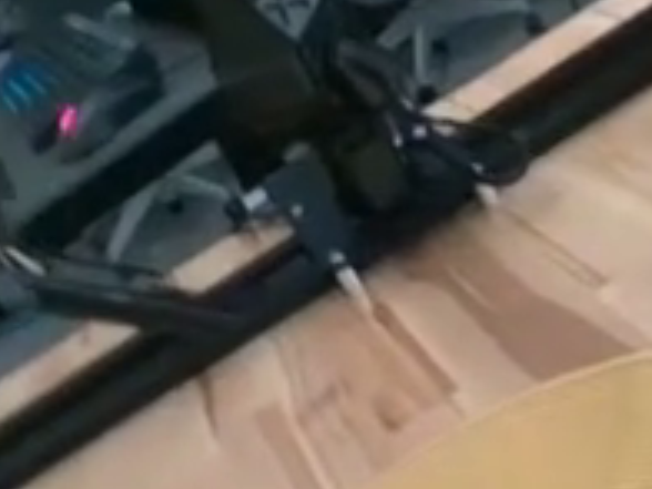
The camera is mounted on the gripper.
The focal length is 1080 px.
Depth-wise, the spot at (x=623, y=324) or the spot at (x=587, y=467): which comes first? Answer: The spot at (x=587, y=467).
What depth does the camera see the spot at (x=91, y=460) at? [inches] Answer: 27.9in.
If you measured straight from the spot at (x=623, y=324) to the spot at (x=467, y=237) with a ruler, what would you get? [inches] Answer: 6.8in.
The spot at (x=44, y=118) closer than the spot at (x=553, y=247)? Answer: Nope.
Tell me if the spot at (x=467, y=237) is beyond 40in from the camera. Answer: Nope.
